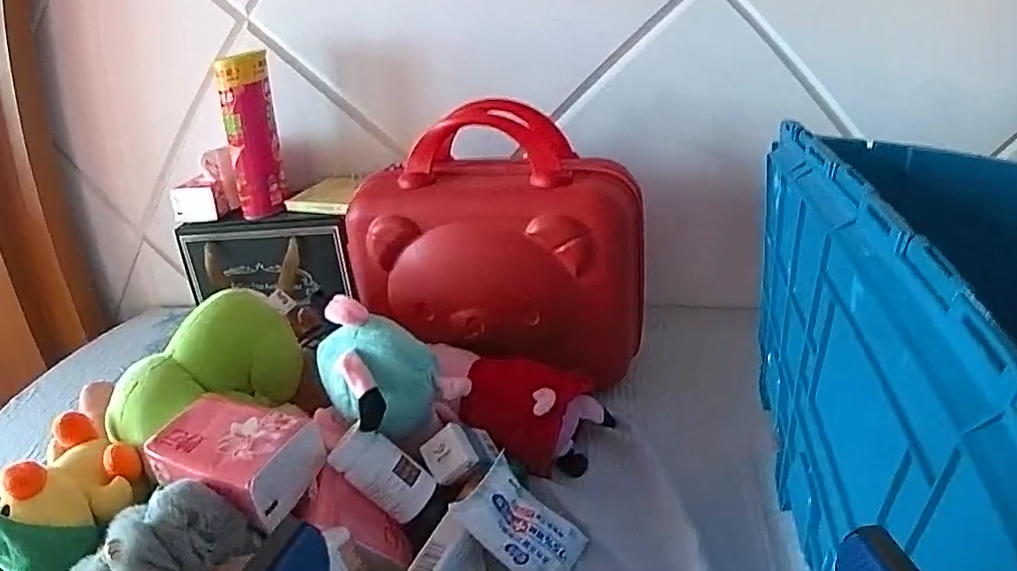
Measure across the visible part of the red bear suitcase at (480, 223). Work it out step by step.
Real size ≈ 29.9 cm
Endpoints: (356, 188), (644, 270)
Size in the image = √((644 − 356)² + (270 − 188)²) = 299 px
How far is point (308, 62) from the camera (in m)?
0.68
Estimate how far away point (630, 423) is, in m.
0.61
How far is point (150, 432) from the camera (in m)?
0.42
